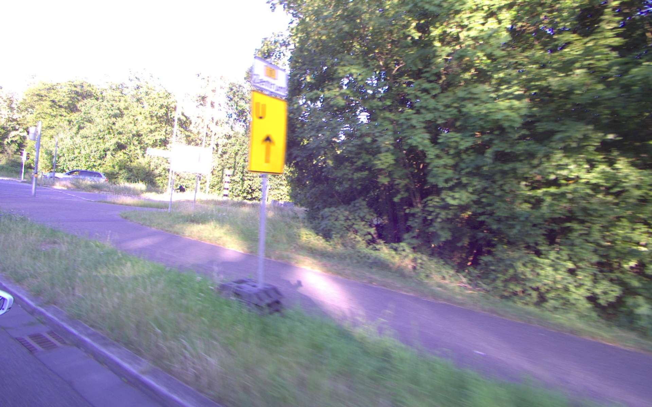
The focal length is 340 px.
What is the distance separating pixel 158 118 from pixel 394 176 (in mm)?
55595

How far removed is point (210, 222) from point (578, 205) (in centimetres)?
1135

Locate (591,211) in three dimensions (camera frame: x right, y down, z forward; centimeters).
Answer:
(457, -3, 581)

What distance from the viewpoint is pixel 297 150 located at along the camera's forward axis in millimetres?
10043

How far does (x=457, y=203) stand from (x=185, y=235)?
722cm

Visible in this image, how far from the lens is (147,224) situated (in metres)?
10.6

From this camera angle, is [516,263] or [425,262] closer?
[516,263]

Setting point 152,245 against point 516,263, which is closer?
point 516,263

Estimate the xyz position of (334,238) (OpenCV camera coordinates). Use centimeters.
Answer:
(21, 73, 971)

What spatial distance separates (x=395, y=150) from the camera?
849cm

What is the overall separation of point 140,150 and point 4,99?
27.0 meters

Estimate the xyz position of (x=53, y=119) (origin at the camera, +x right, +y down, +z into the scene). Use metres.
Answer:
(-40.44, -13.32, 49.52)

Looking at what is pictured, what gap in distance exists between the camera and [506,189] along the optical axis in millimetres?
6385

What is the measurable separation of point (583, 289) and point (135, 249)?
333 inches

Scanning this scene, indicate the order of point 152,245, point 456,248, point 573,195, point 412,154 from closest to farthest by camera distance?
point 573,195, point 152,245, point 456,248, point 412,154

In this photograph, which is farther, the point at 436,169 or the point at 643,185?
the point at 436,169

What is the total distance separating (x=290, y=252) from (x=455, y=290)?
4.00 metres

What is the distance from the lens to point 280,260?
7.61m

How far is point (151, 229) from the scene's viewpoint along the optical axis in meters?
10.2

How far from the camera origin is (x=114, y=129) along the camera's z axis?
4575cm

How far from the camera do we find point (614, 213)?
5.44 m

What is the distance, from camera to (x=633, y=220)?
18.6ft

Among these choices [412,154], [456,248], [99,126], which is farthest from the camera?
[99,126]
